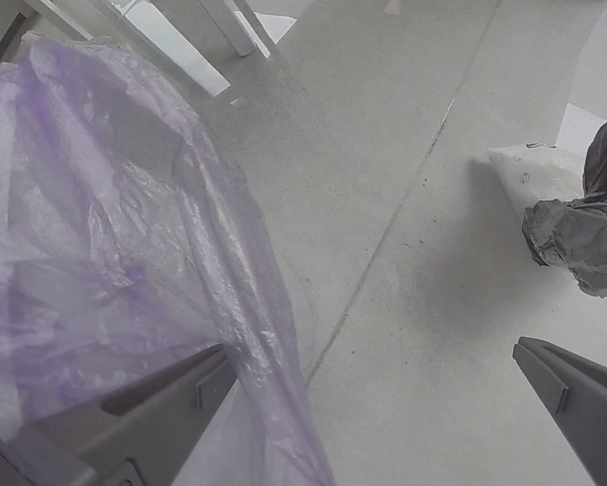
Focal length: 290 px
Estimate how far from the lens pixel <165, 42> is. 408 mm.
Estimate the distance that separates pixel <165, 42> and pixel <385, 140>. About 421 mm apart.
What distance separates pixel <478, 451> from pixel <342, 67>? 403 mm
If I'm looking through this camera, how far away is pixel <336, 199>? I'd say 269 mm.
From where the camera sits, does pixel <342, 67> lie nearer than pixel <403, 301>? no
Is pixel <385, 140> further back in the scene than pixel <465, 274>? yes
